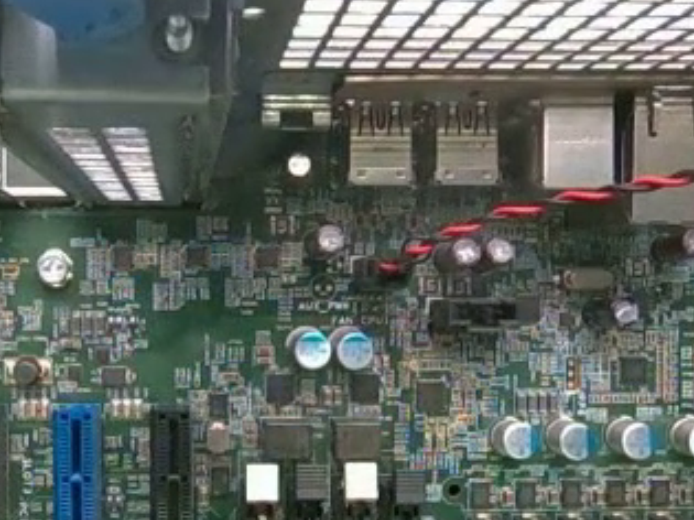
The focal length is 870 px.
What's the depth to the green motherboard at pixel [170, 333] (cm)? Just the number. Answer: 19
Camera-to-spot at pixel [646, 51] range (cm)? Just the number. Answer: 16
What's the distance to the spot at pixel [329, 272] from the camera position (cm)? Just the number. Answer: 20
Say the depth of the spot at pixel [430, 298]. (in cm) Just the number. Answer: 20
